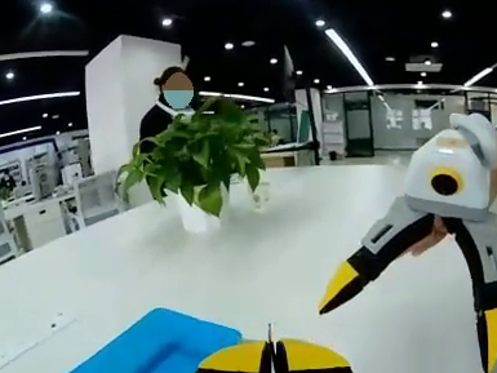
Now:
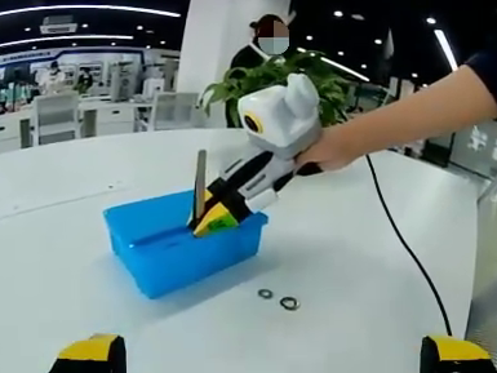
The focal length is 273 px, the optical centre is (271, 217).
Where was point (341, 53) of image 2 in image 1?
[241, 84]
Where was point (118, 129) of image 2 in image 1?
[50, 232]
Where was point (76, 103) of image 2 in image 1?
[3, 213]
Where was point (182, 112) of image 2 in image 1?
[107, 193]
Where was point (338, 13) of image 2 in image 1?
[229, 45]
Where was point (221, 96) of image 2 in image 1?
[137, 176]
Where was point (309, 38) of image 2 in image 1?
[207, 79]
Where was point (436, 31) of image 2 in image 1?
[328, 31]
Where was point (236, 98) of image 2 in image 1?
[152, 174]
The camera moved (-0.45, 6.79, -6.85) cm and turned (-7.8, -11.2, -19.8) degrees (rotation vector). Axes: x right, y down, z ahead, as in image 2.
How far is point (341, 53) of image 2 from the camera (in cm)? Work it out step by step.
Match in image 1: (241, 84)
Lens distortion: too large to triangulate
Depth ~ 449.0 cm
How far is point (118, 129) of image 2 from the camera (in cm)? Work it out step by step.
Match in image 1: (50, 232)
Lens distortion: too large to triangulate
Depth ~ 224.7 cm
